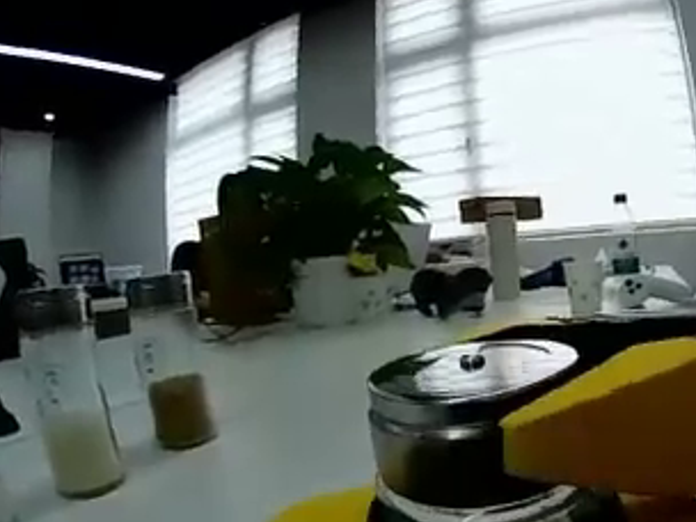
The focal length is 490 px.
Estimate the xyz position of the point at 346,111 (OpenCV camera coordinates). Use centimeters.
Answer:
(-4.4, -96.7, 305.9)

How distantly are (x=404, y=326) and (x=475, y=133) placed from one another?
6.954ft

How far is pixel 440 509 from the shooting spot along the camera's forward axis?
0.262 ft

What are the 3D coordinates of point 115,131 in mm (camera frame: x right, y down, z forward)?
(-2489, -1284, 4455)

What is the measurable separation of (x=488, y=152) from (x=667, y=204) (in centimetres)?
100.4

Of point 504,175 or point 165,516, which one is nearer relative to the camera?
point 165,516

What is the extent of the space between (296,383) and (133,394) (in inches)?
5.43

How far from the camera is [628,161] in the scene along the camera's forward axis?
81.07 inches

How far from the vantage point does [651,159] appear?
1.984 metres

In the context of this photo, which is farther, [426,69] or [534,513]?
[426,69]

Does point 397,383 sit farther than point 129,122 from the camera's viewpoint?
No

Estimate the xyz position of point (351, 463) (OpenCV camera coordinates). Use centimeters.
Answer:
(-0.3, 10.7, 24.4)

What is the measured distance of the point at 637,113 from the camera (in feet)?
6.605

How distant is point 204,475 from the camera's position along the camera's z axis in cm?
22.4

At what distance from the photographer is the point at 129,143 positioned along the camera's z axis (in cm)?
440.2

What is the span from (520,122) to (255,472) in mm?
2516

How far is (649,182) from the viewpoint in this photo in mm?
1998

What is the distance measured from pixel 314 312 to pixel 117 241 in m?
4.233

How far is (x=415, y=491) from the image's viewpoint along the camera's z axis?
8.3 cm

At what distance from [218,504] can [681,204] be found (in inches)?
94.44

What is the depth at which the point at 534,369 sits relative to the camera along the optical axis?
0.086 meters

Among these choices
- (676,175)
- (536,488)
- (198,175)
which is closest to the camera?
(536,488)

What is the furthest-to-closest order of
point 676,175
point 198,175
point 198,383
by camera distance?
point 198,175 → point 676,175 → point 198,383
